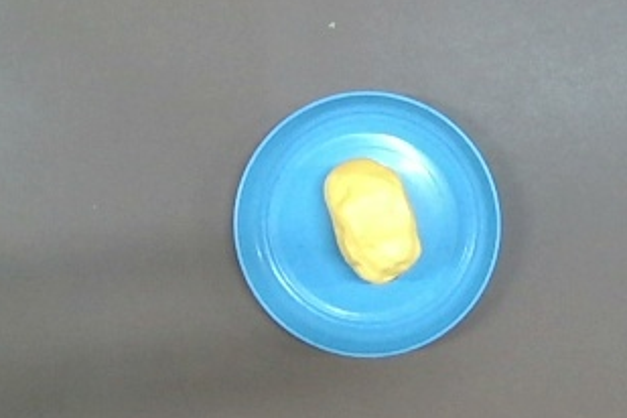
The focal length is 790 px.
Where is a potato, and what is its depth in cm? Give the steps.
Location: (370, 224)
Endpoints: (353, 161), (393, 280)
Span in the image = sqrt((393 - 353)^2 + (280 - 161)^2) = 126 px
True span ≈ 9.0 cm
Depth = focal length * true span / span in the image = 790 * 9.0 / 126 = 56.4 cm
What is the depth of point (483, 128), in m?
0.587
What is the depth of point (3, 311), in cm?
62.0
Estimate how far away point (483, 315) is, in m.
0.600
